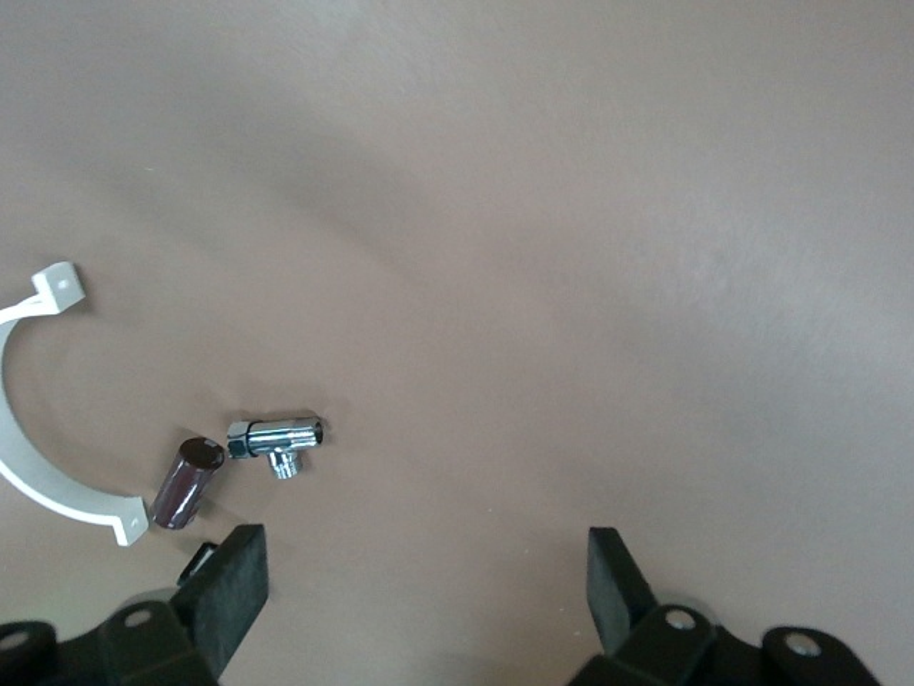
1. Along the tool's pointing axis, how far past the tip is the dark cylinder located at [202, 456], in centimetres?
Roughly 20.0 centimetres.
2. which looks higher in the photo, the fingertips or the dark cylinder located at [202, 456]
The dark cylinder located at [202, 456].
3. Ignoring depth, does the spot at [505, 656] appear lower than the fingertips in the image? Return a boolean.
True.
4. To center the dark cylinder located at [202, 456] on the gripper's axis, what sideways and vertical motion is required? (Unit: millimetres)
162 millimetres left and 27 millimetres down.
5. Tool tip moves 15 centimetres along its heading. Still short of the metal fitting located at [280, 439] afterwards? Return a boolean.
True
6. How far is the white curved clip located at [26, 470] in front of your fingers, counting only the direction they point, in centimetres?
Roughly 21.7 centimetres.
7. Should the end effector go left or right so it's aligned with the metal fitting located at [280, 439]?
Left.
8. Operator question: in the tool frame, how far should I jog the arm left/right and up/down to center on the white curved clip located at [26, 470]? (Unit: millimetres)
295 millimetres left and 42 millimetres down.
